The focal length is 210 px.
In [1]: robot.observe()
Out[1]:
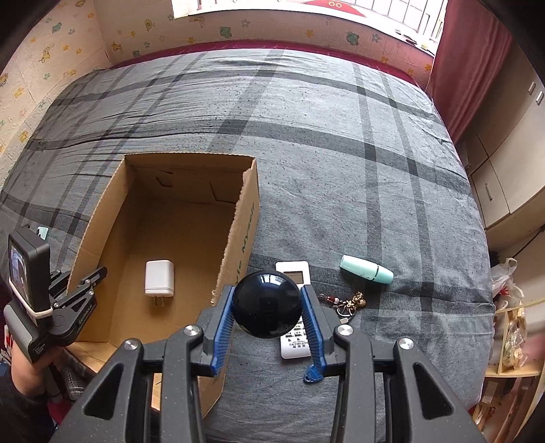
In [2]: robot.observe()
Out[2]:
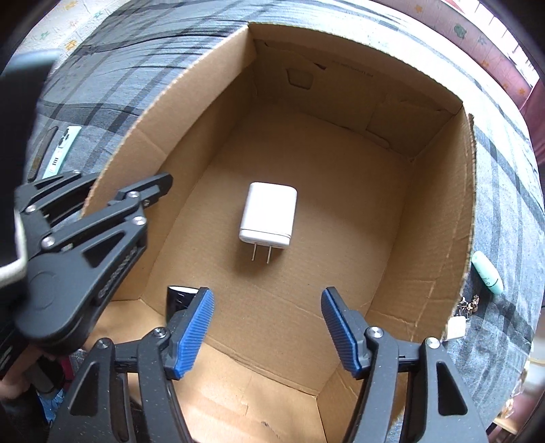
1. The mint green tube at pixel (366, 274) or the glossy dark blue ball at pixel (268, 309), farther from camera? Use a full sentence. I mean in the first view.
Of the pair the mint green tube at pixel (366, 274) and the glossy dark blue ball at pixel (268, 309), the one farther out is the mint green tube.
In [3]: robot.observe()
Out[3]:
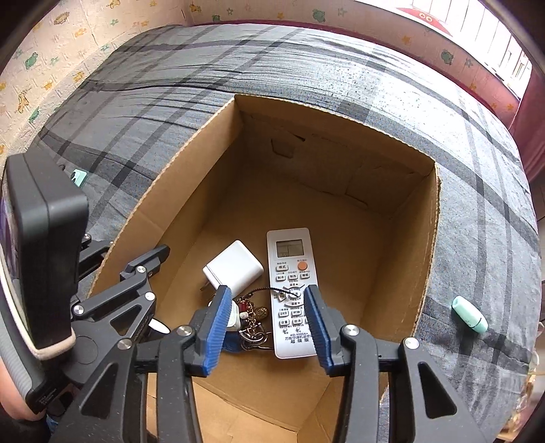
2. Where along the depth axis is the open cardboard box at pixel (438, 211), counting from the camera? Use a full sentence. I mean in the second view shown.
From where the picture was taken, the open cardboard box at pixel (438, 211) is about 4.7 in away.
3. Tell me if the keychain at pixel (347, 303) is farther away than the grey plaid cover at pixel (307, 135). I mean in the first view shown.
no
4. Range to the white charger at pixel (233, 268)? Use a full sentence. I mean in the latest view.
The estimated depth of the white charger at pixel (233, 268) from the camera is 8.0 in.
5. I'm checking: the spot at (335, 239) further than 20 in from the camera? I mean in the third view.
no
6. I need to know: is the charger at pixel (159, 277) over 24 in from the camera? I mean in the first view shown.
no
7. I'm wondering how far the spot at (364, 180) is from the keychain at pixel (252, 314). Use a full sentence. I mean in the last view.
The distance separating the keychain at pixel (252, 314) and the spot at (364, 180) is roughly 7.3 in.
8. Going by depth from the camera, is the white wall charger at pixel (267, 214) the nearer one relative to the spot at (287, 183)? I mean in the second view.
yes
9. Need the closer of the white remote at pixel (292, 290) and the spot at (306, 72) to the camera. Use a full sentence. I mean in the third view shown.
Out of the white remote at pixel (292, 290) and the spot at (306, 72), closest to the camera is the white remote at pixel (292, 290).
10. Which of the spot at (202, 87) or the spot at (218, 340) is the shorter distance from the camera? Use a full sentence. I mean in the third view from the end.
In the comparison between the spot at (202, 87) and the spot at (218, 340), the closer to the camera is the spot at (218, 340).
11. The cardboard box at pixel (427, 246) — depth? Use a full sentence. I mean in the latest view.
The cardboard box at pixel (427, 246) appears at a camera distance of 4.8 in.
